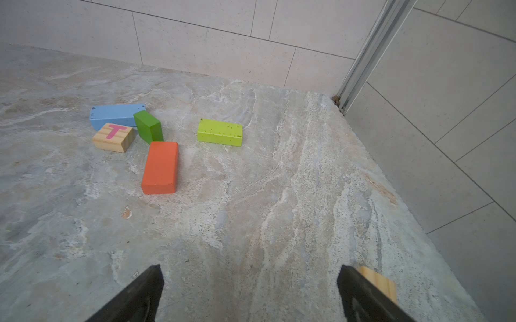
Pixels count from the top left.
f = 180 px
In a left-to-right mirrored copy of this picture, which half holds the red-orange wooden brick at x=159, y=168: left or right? right
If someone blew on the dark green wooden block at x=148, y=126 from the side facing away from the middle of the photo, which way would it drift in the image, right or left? right
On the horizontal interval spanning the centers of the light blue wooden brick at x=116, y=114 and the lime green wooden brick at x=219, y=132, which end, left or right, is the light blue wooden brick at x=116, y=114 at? left
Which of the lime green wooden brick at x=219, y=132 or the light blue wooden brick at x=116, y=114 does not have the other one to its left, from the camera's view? the light blue wooden brick
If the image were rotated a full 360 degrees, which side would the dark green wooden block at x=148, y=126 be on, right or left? left
